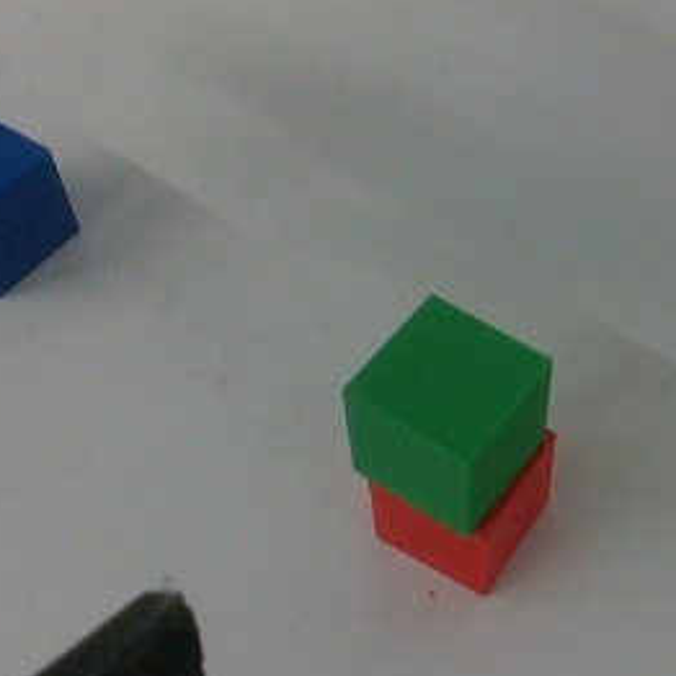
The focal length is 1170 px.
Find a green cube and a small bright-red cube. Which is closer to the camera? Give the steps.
Green cube: pixel (447, 396), depth ≈ 37.4 cm
Small bright-red cube: pixel (463, 556), depth ≈ 42.8 cm
Compare the depths: 37.4 < 42.8
Answer: green cube
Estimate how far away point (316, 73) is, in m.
0.60
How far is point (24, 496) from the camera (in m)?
0.46
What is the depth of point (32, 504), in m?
0.46
